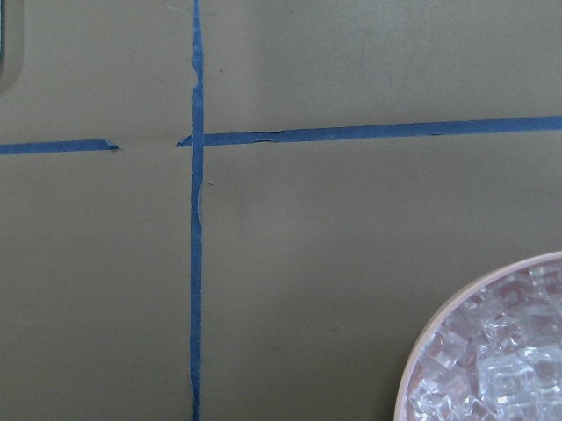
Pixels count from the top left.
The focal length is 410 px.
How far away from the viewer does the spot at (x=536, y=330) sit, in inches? 9.5 inches
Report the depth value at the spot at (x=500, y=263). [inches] 11.7 inches
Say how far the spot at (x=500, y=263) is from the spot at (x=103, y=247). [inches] 12.7 inches
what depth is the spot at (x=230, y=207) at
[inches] 13.3 inches
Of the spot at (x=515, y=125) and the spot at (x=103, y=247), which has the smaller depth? the spot at (x=515, y=125)
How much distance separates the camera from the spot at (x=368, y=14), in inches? 12.7 inches
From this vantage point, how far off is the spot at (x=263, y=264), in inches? 13.0 inches
